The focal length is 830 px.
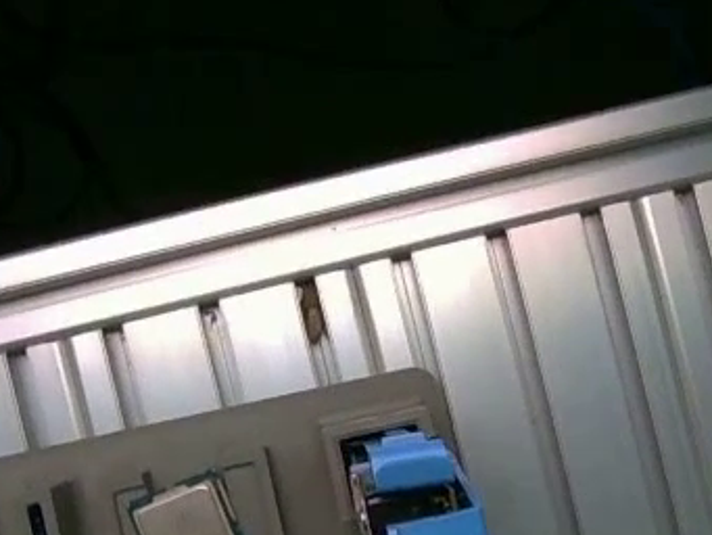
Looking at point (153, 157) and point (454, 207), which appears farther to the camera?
point (153, 157)

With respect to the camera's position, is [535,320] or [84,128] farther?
[84,128]

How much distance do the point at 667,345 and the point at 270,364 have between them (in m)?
0.162

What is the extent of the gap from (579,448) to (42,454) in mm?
213

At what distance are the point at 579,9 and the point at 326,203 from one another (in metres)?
0.986

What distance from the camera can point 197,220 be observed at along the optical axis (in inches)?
13.31

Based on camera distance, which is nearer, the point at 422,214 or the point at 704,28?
the point at 422,214

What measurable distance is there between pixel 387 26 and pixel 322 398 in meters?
0.957

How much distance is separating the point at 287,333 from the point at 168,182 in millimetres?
876

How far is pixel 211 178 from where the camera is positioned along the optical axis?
116.7cm

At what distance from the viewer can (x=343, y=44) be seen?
3.911ft

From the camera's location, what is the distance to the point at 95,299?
334 mm

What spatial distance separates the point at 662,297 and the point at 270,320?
16.1cm

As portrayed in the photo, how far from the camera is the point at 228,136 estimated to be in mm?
1175

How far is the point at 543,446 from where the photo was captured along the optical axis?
32.8 cm

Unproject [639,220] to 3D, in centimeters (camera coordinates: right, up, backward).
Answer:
(11.7, 1.9, -34.2)

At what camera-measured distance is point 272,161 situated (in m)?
1.170

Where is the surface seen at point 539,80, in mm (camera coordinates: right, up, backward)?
(258, 259, -1191)

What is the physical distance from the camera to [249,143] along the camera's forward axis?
3.850 ft

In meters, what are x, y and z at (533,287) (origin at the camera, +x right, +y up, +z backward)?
(0.072, -0.008, -0.336)

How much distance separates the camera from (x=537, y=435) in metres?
0.329
